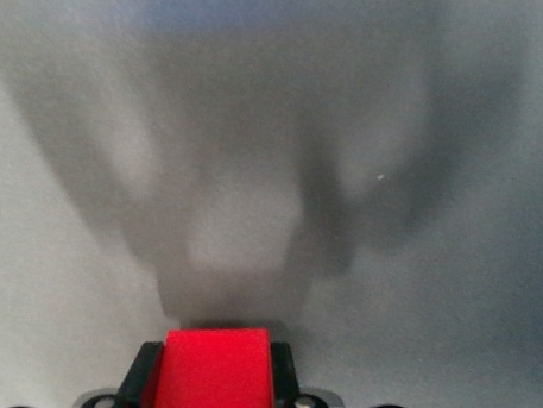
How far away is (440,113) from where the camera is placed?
13.0 centimetres

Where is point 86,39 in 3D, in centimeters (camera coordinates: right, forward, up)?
(-4.8, 11.7, 4.3)

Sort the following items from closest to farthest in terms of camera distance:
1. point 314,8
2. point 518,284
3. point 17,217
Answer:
point 314,8 < point 17,217 < point 518,284

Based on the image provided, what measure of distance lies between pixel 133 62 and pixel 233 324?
9.6 cm

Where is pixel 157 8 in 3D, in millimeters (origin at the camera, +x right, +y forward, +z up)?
(-29, 115, 49)

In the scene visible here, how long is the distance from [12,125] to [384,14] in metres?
0.105

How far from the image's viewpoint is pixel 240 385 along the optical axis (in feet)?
0.441

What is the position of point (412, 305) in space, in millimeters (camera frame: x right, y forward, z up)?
(49, 165, -36)

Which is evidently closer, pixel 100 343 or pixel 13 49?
pixel 13 49

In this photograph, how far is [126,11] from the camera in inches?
4.51

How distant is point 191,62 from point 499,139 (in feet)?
0.290

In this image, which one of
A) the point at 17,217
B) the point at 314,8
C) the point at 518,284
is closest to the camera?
the point at 314,8

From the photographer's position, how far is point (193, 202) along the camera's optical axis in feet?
0.460

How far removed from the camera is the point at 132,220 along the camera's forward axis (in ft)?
0.467

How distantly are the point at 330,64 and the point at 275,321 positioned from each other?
9.1 cm

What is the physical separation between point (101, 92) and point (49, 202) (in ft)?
0.133

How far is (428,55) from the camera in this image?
4.79 inches

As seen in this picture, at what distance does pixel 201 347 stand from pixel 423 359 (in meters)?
0.088

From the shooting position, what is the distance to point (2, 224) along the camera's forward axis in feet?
0.460

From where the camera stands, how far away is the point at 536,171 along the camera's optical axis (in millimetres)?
140

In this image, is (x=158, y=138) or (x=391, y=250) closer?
(x=158, y=138)

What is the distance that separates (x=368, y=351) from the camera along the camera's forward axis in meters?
0.175

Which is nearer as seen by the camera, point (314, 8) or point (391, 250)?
point (314, 8)
